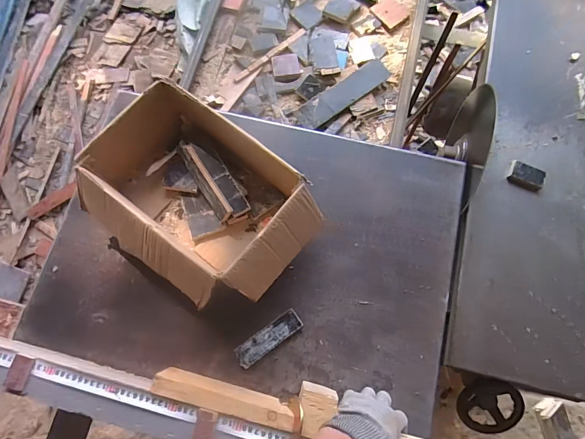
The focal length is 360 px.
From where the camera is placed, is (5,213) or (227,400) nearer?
(227,400)

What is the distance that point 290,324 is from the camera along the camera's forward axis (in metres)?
0.599

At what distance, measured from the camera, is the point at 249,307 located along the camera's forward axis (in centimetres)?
61.1

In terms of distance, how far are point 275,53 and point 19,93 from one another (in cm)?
129.8

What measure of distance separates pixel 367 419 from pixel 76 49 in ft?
5.947

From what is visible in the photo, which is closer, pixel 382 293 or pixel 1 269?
pixel 382 293

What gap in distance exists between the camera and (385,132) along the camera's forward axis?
2.492 ft

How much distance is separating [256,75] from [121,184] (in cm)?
38.4

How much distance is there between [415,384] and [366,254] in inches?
8.76

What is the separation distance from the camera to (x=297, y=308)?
0.613 meters

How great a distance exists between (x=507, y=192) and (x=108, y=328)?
751 millimetres

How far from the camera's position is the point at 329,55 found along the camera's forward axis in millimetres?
807

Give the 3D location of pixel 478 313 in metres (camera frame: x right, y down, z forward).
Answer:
(0.315, 0.159, 0.607)

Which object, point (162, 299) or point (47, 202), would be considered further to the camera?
point (47, 202)

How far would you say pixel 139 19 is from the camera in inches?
62.21

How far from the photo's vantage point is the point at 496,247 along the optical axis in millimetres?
627

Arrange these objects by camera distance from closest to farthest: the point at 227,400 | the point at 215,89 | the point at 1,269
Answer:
the point at 227,400 → the point at 215,89 → the point at 1,269

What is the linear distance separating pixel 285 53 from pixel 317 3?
0.162 metres

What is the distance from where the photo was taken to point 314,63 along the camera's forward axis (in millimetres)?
805

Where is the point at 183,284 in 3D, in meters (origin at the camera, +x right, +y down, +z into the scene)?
(-0.172, 0.103, 0.565)

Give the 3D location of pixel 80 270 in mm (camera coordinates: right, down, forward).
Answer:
(-384, 93, 652)

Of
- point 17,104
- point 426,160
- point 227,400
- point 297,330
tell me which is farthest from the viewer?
point 17,104

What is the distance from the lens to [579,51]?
2.315 feet
